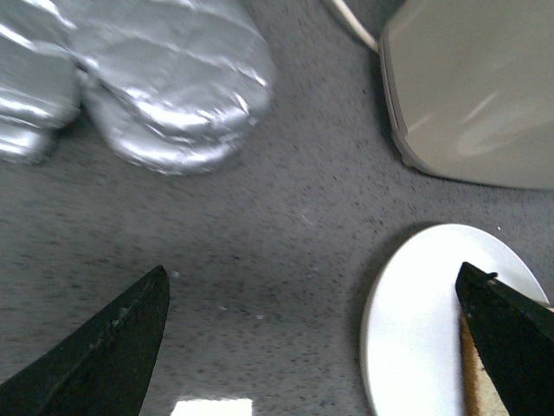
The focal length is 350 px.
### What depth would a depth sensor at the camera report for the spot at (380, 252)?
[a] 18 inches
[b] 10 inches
b

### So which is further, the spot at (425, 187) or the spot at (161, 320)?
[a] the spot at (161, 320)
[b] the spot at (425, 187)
b

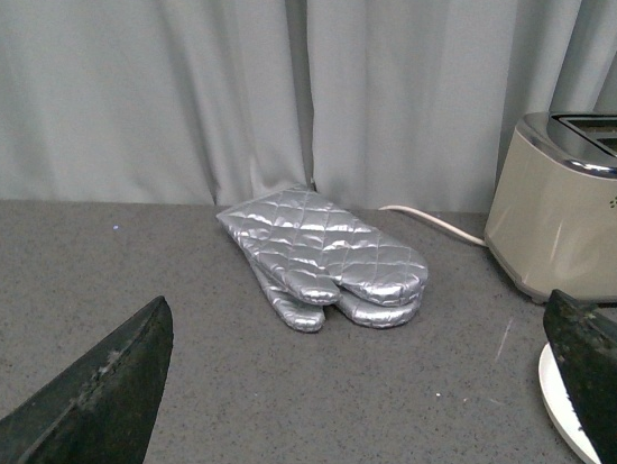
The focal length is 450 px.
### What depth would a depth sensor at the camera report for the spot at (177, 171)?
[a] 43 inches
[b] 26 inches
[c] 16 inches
b

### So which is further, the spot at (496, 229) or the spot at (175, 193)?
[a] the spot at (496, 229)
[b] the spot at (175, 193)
b

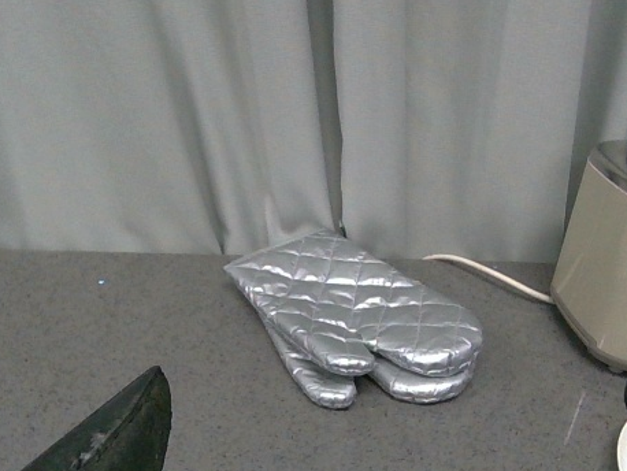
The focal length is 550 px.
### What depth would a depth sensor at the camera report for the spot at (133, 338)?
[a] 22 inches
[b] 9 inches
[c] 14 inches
a

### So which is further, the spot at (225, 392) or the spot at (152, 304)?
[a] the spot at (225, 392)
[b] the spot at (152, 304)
b

